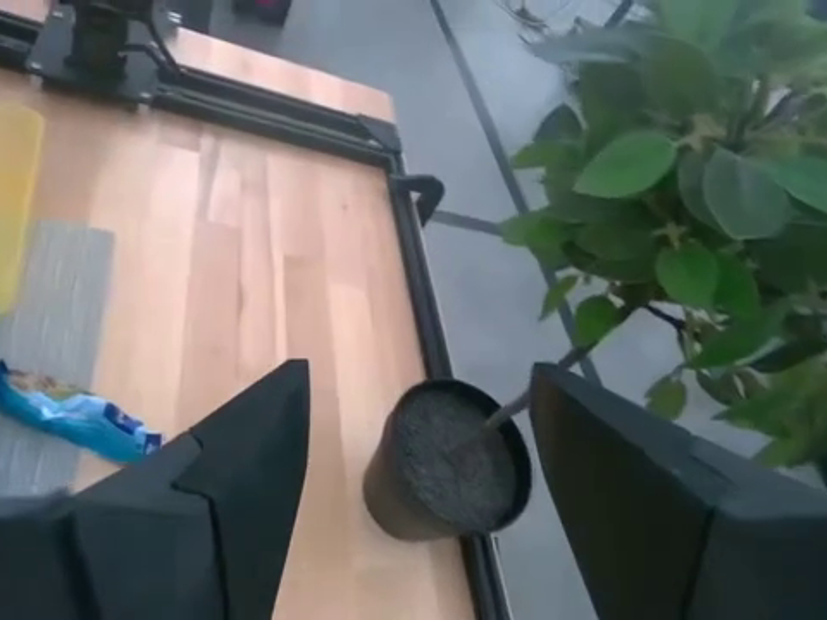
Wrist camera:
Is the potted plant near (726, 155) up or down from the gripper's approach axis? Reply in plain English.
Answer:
For pointing at the potted plant near (726, 155), the required vertical shift in the tool frame is up.
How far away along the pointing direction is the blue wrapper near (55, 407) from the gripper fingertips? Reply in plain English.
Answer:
Roughly 23.6 centimeters.
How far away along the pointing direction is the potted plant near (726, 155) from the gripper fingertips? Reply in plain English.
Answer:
Roughly 7.6 centimeters.
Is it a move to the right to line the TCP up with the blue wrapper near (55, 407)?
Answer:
no
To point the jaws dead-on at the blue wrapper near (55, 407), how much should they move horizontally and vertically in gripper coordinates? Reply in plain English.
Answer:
The gripper should go 22.6 centimeters left and 14.3 centimeters down.
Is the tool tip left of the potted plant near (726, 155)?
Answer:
yes
